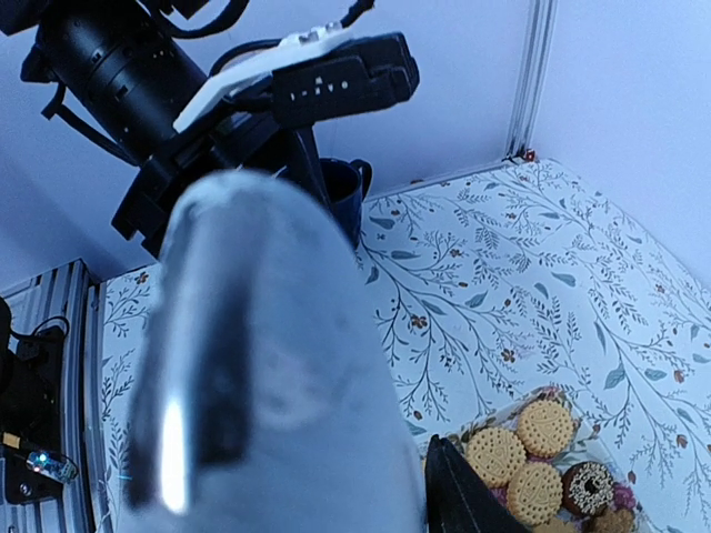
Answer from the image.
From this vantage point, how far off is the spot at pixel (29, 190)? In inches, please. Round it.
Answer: Approx. 13 in.
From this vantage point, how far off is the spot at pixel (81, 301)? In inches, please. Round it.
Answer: Approx. 15 in.
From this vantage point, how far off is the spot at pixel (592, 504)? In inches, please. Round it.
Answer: Approx. 8 in.
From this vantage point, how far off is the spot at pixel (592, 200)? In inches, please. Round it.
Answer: Approx. 19 in.
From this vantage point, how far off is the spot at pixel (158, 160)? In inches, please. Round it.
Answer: Approx. 5 in.
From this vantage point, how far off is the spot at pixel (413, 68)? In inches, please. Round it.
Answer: Approx. 5 in.
